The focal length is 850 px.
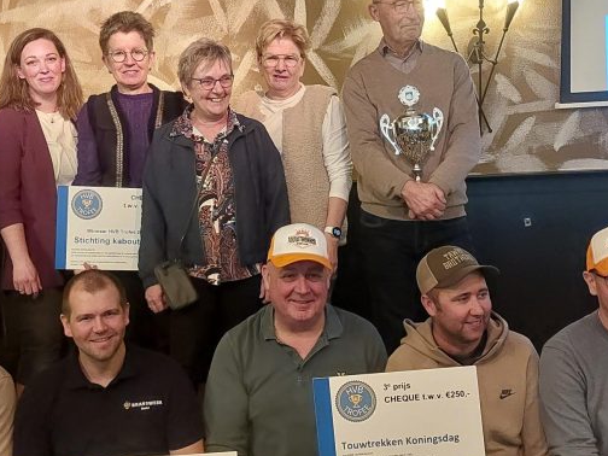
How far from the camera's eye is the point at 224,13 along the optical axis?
414cm

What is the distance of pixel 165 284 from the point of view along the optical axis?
268 centimetres

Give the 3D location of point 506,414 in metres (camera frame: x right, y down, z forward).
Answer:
(0.54, 0.50, 2.31)

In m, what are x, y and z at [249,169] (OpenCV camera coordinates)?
(-0.18, -0.19, 2.75)

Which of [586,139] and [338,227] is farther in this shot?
[586,139]

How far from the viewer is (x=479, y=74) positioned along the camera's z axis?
412 centimetres

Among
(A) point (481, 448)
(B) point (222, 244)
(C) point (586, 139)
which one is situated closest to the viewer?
(A) point (481, 448)

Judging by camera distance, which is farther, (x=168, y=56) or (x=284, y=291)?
(x=168, y=56)

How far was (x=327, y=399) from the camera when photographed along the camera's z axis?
2186 mm

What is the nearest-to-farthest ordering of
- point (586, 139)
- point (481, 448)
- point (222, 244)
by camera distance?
point (481, 448) → point (222, 244) → point (586, 139)

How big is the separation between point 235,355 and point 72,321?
1.50 ft

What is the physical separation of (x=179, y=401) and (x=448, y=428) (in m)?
0.72

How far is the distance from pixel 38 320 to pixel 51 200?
410mm

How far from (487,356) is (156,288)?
1.04 m

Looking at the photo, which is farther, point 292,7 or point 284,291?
point 292,7

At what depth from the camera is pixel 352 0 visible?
4.11 meters

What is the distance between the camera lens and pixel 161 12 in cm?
415

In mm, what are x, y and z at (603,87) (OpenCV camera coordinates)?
(1403, -659, 4099)

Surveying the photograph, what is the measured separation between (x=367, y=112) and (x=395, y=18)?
0.33 m

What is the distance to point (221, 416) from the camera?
233 centimetres

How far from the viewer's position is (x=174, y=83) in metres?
4.21

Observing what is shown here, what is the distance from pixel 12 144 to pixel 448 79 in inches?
59.6

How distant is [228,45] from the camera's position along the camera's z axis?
13.6ft
